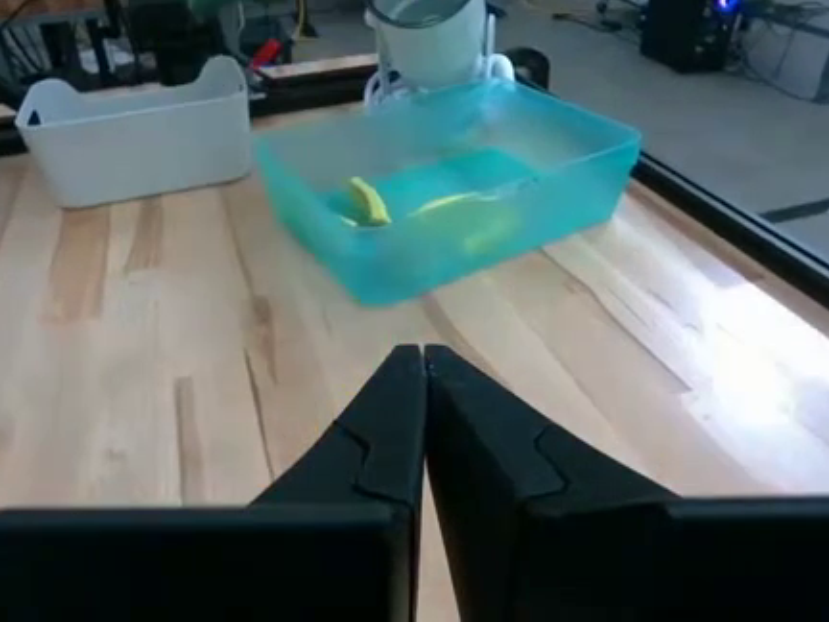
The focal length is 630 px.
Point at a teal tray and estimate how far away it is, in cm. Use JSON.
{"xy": [484, 148], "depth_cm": 59.7}
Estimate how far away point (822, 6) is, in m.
2.894
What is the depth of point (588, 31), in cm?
390.8
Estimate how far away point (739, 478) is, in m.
0.297
